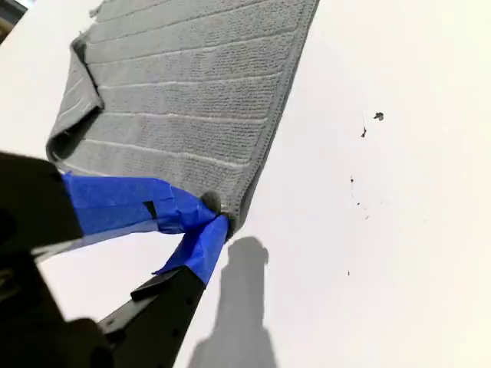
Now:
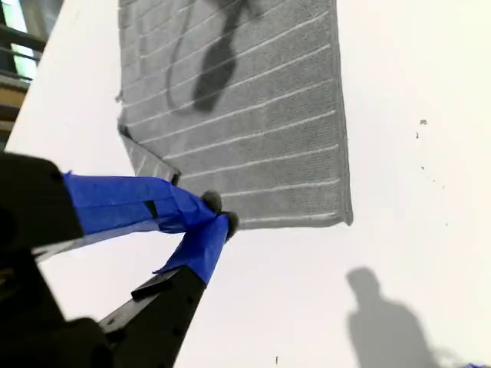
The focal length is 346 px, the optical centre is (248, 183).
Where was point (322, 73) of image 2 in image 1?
[289, 25]
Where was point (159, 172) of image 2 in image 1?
[85, 99]
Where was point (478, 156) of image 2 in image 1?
[433, 184]
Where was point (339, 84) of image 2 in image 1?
[301, 42]
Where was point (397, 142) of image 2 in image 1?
[334, 135]
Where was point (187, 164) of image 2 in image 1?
[115, 99]
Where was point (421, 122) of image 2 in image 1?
[376, 115]
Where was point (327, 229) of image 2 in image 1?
hidden
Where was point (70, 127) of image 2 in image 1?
[47, 36]
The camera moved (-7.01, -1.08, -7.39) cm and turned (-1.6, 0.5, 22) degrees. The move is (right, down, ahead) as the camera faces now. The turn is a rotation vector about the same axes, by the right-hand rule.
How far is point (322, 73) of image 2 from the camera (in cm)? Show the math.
Match in image 1: (289, 25)
Lens distortion: small
Without the rotation = (289, 25) rotated by (1.6, -0.5, -22) degrees = (222, 10)
Disparity in x = 222 - 322 = -100 px
Pixels from centre = 222 - 248 = -26 px
Depth = (focal length · move right - pixels from centre · move ahead) / disparity = (346 · (-7.01) - (-26) · (-7.39)) / (-100) = (-2425.46 - 192.14) / (-100) = -2617.6 / (-100) = 26.2 cm
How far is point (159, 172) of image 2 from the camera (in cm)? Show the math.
Match in image 1: (85, 99)
Lens distortion: small
Without the rotation = (85, 99) rotated by (1.6, -0.5, -22) degrees = (59, 157)
Disparity in x = 59 - 159 = -100 px
Pixels from centre = 59 - 248 = -189 px
Depth = (focal length · move right - pixels from centre · move ahead) / disparity = (346 · (-7.01) - (-189) · (-7.39)) / (-100) = (-2425.46 - 1396.71) / (-100) = -3822.17 / (-100) = 38.2 cm
